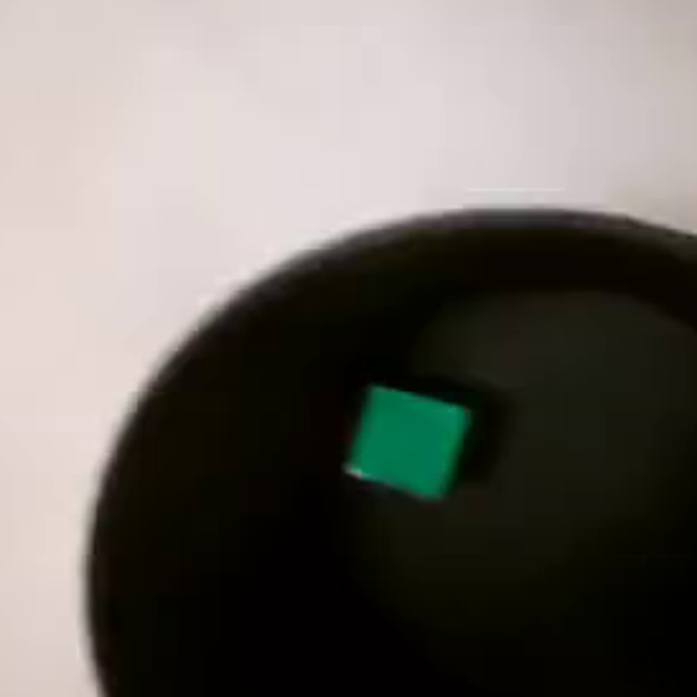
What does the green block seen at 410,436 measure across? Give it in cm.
Probably around 2.1 cm.
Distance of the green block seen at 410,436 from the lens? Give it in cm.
Depth: 26.7 cm.
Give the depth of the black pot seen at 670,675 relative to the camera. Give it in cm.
26.9 cm or so.
